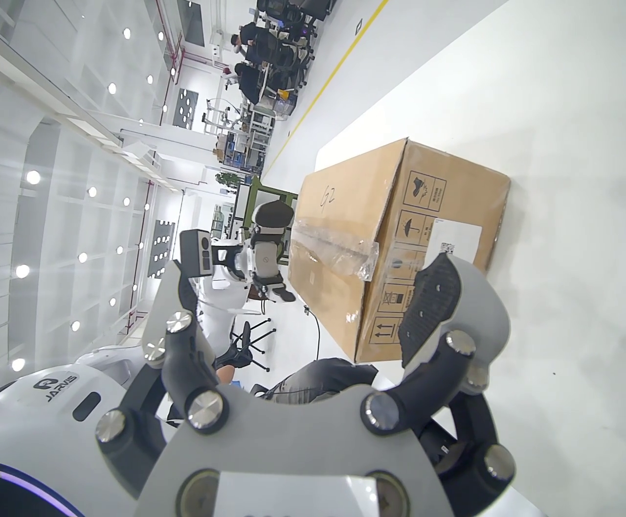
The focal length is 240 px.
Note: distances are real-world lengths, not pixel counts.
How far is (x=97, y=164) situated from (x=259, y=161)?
3483 mm

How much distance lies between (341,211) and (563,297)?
0.259 m

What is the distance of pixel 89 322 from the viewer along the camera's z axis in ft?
15.599

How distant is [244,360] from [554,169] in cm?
351.5

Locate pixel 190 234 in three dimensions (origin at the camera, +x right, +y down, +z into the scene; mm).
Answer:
(-163, -18, 316)

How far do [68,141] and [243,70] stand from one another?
349.5cm

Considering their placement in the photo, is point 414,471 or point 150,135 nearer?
point 414,471

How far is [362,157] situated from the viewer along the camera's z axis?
302 millimetres

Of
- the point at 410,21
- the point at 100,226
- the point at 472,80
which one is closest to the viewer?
the point at 472,80

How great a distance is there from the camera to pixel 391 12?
1783 mm

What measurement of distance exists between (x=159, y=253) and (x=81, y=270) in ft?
6.354

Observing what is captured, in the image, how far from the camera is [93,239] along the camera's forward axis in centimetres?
483.2

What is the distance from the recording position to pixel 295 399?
1.038 m

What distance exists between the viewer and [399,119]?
500mm

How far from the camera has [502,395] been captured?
0.820 feet

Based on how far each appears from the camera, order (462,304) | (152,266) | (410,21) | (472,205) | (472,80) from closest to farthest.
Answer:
(462,304) < (472,205) < (472,80) < (410,21) < (152,266)

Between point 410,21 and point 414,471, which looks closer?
point 414,471

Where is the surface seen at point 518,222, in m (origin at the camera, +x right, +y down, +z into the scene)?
(0.243, -0.029, 0.258)

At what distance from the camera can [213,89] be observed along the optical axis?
5848 mm

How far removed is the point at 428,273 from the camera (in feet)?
0.300

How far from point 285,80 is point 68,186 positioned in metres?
4.512

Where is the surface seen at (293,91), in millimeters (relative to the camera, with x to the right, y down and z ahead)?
(-297, -2789, 4077)

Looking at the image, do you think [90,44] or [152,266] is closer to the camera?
[90,44]
